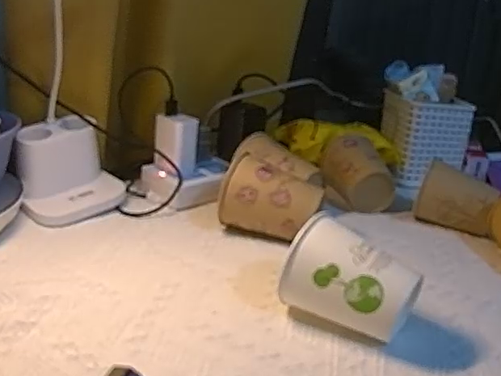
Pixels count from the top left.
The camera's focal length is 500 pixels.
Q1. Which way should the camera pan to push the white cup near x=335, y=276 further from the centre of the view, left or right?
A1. left

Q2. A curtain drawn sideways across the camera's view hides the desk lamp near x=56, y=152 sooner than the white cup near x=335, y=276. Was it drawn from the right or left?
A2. left

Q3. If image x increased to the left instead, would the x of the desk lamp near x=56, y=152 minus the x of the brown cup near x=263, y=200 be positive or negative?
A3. positive

